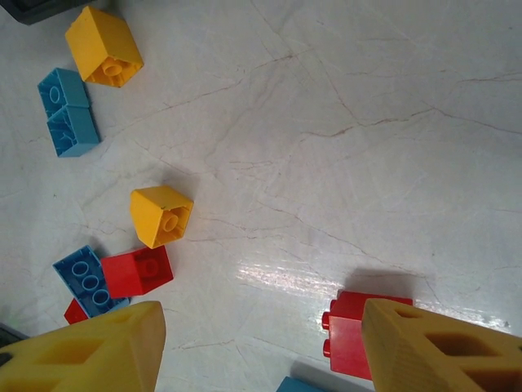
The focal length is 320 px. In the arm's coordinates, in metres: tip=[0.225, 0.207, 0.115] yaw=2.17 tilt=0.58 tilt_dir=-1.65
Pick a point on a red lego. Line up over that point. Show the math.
Red lego: at (134, 273)
Spot straight below the gripper: (344, 240)
Gap right in the picture ≈ -0.140 m
Gap up in the picture ≈ -0.031 m
Picture right, in the arm's axes = (cos(yaw), sin(yaw)) = (cos(2.17), sin(2.17)) = (-0.564, 0.826)
Picture up, in the arm's axes = (-sin(yaw), cos(yaw)) = (-0.826, -0.564)
Move = gap right * picture right + gap up * picture up = -0.140 * (-0.564, 0.826) + (-0.031) * (-0.826, -0.564) = (0.105, -0.098) m
Target = tip + move = (0.225, 0.207) + (0.105, -0.098) = (0.330, 0.109) m
Distance to move = sqrt(0.105^2 + (-0.098)^2) = 0.144 m
Lined up already (within 0.02 m)? 0.144 >= 0.02, so no
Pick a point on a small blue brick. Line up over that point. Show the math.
Small blue brick: at (60, 89)
Spot straight below the gripper: (344, 240)
Gap right in the picture ≈ -0.225 m
Gap up in the picture ≈ 0.107 m
Picture right, in the arm's axes = (cos(yaw), sin(yaw)) = (cos(2.17), sin(2.17)) = (-0.564, 0.826)
Picture up, in the arm's axes = (-sin(yaw), cos(yaw)) = (-0.826, -0.564)
Move = gap right * picture right + gap up * picture up = -0.225 * (-0.564, 0.826) + 0.107 * (-0.826, -0.564) = (0.039, -0.246) m
Target = tip + move = (0.225, 0.207) + (0.039, -0.246) = (0.264, -0.039) m
Distance to move = sqrt(0.039^2 + (-0.246)^2) = 0.249 m
Lined up already (within 0.02 m)? 0.249 >= 0.02, so no
